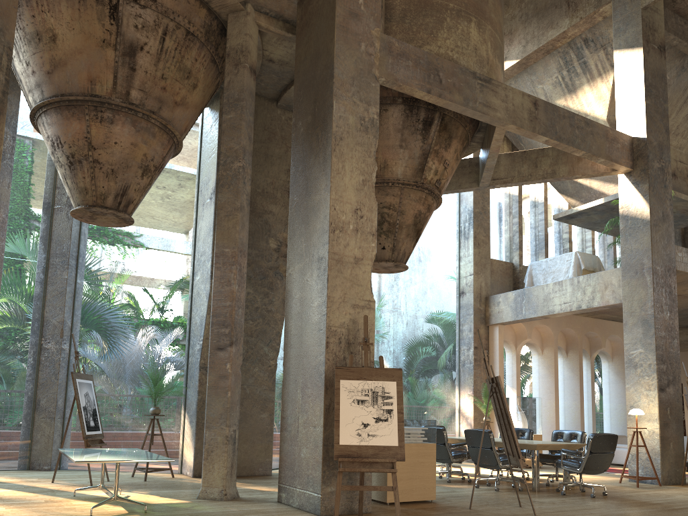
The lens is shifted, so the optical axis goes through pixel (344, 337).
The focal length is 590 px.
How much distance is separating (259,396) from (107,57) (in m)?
5.40

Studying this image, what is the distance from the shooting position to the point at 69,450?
6.92 m

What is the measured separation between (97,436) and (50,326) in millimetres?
2695

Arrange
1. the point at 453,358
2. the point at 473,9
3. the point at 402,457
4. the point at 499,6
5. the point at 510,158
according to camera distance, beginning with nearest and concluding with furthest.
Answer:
1. the point at 402,457
2. the point at 473,9
3. the point at 499,6
4. the point at 510,158
5. the point at 453,358

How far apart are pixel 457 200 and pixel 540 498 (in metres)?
43.8

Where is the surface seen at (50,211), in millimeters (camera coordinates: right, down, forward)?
(-17644, -7595, 35441)

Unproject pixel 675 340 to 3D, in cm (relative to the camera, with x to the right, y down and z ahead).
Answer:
(596, 6, 1061)

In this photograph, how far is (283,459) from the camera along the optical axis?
697 cm

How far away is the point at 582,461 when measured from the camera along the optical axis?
8.20 meters

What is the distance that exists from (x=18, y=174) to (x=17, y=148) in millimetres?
1812

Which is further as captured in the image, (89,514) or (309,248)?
(309,248)

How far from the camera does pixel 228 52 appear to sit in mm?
7823

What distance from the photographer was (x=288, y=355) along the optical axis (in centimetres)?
709

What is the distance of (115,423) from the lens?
3970 cm

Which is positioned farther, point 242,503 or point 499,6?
point 499,6

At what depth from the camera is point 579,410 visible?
15.5 m

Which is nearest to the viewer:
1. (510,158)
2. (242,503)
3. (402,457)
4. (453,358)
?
(402,457)

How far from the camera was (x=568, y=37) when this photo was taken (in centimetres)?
1293

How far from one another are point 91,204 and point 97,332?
109 feet

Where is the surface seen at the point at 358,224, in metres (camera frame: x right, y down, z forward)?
(0.16, -1.28, 6.67)

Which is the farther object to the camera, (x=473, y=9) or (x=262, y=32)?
(x=473, y=9)

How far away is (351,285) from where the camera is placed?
21.4 ft

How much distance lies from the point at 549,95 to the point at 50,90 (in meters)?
11.2
